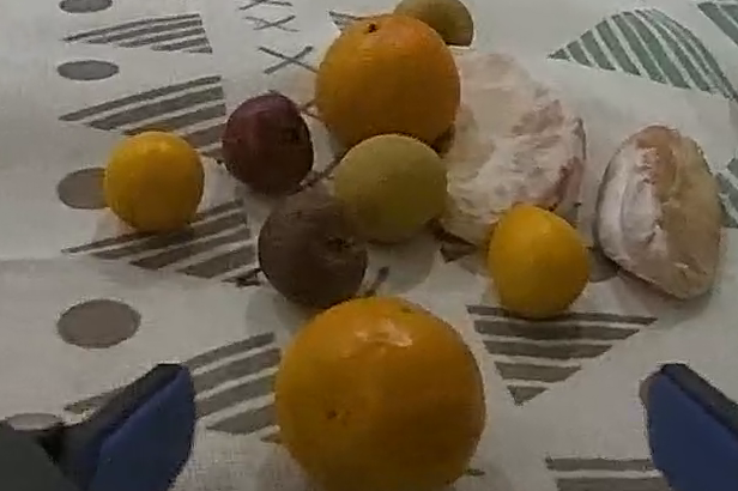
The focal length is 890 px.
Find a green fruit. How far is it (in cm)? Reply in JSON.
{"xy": [392, 186], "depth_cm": 22.0}
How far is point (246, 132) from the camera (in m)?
0.23
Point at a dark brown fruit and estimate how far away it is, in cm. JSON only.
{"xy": [266, 138], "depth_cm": 22.6}
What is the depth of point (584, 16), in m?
0.34
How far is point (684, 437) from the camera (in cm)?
12.5
